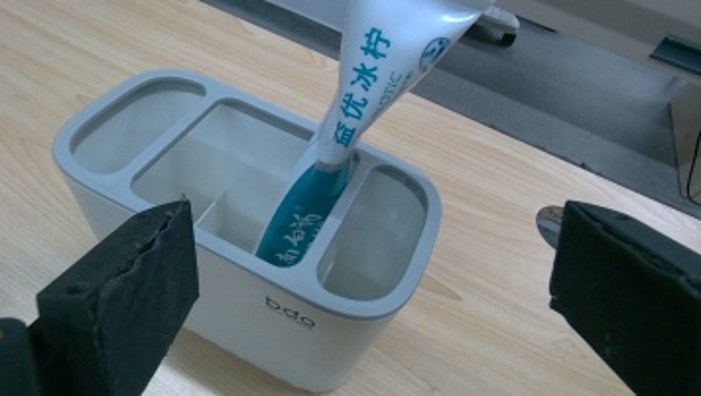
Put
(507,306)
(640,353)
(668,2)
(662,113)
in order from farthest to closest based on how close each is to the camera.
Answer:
(662,113) > (668,2) > (507,306) > (640,353)

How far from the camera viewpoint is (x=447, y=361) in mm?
256

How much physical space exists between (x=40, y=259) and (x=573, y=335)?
0.33 metres

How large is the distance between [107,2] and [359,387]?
424 mm

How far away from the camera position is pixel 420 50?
0.408ft

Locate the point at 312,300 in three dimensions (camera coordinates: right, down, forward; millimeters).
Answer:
(-13, 34, 142)

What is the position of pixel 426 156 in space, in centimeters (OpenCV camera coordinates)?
(6.4, -3.5, 36.4)

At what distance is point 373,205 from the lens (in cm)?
20.4

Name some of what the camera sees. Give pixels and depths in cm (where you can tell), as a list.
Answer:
- white holder (247, 282): 15.1 cm
- small dark round disc (552, 225)
- toothpaste tube (355, 113): 13.5 cm

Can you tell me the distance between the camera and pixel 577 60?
70.98 inches

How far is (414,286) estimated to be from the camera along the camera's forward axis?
151 millimetres

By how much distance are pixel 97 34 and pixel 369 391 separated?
0.38 m

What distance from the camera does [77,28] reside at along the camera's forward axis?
38.0 cm

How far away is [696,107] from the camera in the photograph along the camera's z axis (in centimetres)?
153.1

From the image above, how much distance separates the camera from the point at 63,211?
0.27m

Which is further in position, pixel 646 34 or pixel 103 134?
pixel 646 34

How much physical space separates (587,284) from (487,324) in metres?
0.21
